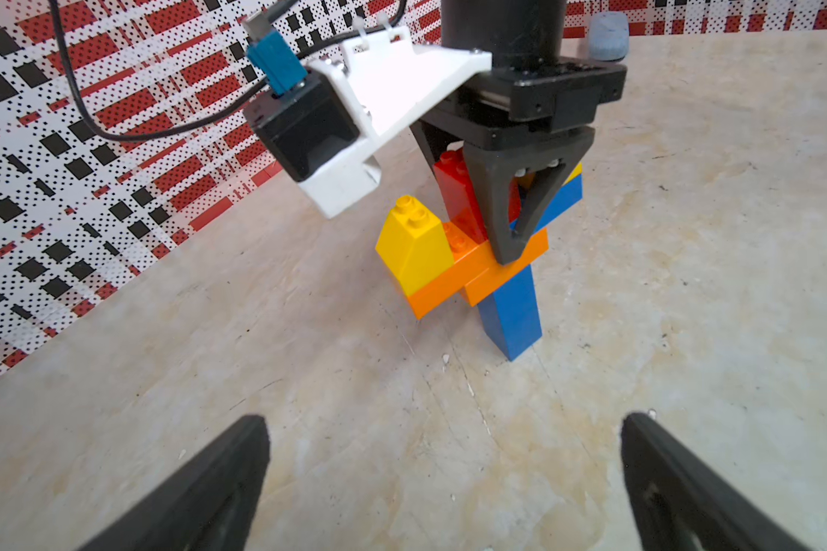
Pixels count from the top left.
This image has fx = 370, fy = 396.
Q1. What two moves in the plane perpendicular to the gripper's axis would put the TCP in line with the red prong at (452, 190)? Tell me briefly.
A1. 0.3 inches right and 0.5 inches up in the gripper's frame.

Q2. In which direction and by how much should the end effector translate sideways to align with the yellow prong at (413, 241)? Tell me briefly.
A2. Just about 0.5 inches left.

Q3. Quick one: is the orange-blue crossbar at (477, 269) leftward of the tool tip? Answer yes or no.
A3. no

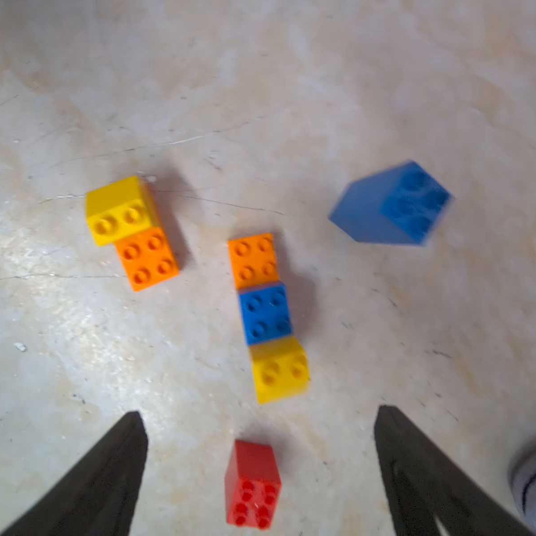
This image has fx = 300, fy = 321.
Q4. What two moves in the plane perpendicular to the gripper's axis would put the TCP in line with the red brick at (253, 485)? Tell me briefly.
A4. 0.2 inches left and 5.2 inches down in the gripper's frame.

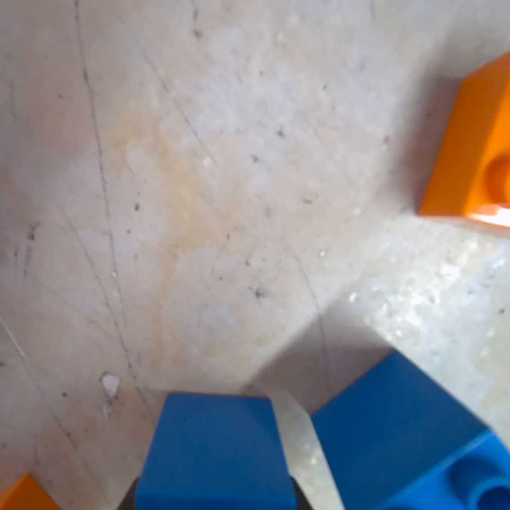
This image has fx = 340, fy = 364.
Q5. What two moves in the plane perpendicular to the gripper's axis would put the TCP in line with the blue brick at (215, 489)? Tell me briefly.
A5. 0.0 inches right and 1.0 inches up in the gripper's frame.

